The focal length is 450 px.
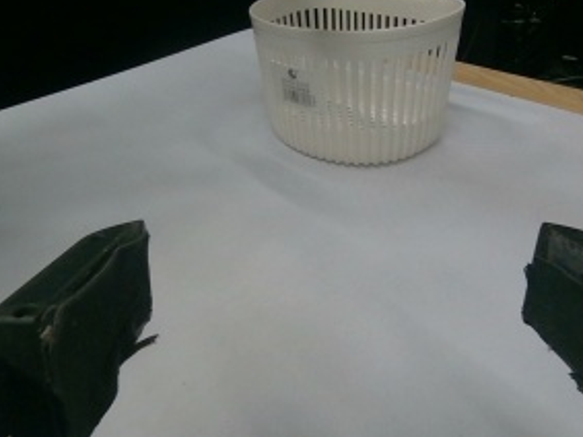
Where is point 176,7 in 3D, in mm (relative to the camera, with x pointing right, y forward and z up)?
(-172, 668, 316)

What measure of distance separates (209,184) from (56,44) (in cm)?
43.1

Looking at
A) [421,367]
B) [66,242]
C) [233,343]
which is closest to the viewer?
[421,367]

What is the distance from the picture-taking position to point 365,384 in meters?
0.199

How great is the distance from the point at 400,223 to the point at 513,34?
1.704m

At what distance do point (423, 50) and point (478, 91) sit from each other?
16.7 centimetres

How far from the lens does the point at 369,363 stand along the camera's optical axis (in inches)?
8.18

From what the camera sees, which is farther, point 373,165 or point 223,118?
point 223,118

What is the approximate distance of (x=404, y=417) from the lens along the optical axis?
18.6cm

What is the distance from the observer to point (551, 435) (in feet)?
0.574

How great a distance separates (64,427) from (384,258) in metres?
0.215

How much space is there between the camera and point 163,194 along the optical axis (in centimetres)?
33.5

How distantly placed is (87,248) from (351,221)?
22.3 cm

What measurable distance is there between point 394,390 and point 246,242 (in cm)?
12.9

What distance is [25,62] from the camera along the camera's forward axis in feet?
1.969

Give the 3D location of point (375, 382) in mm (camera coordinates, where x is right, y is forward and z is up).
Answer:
(38, 200, -73)

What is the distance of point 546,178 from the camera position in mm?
307

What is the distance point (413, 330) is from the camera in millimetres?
220

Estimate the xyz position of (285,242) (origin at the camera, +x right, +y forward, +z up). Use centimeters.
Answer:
(-0.4, 28.0, -1.5)

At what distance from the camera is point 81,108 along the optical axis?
1.572 feet

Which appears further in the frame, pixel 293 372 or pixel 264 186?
pixel 264 186

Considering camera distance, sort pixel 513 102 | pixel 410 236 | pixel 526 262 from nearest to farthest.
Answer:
pixel 526 262 < pixel 410 236 < pixel 513 102
